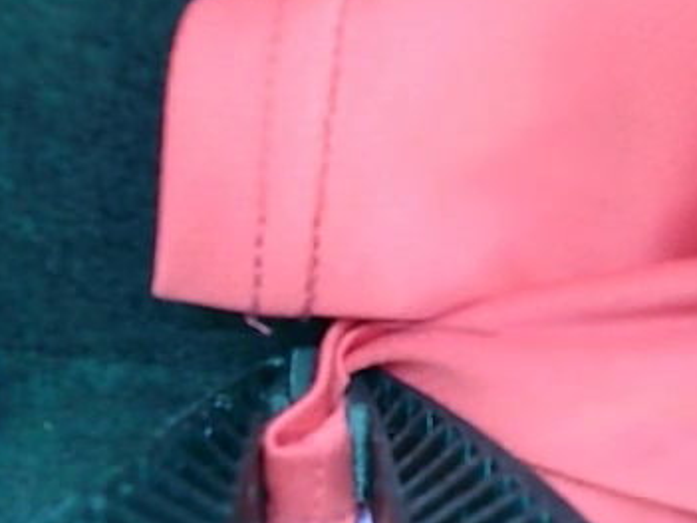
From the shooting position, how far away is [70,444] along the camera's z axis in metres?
0.184

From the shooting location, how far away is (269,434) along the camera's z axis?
122mm

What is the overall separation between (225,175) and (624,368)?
0.068 meters

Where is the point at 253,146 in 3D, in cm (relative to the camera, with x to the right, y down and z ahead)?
(-1.5, -1.8, 14.0)

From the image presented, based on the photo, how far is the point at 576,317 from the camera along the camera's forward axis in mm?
135

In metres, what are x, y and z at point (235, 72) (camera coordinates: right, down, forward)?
(-0.017, -0.029, 0.140)

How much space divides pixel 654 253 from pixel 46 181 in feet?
0.373

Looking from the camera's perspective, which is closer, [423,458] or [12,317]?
[423,458]

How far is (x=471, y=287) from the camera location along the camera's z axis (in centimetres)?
13.9

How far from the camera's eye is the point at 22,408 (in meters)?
0.185

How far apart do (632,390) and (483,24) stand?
60 mm

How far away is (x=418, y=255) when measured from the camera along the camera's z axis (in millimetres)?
139

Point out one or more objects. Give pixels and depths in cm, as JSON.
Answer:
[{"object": "stitched sleeve hem", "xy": [267, 146], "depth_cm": 13.9}]

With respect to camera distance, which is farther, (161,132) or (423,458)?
(161,132)

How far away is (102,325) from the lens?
180 millimetres

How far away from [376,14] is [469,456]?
6.8cm

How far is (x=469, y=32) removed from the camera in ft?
0.444
